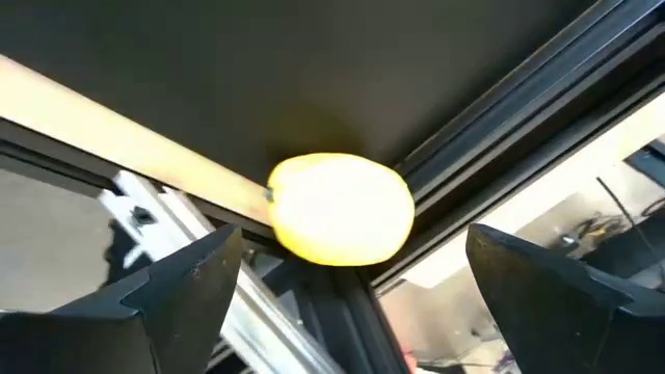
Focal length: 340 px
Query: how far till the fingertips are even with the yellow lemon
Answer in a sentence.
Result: Depth-wise, along the approach, the yellow lemon lies in front of the fingers by 3 centimeters.
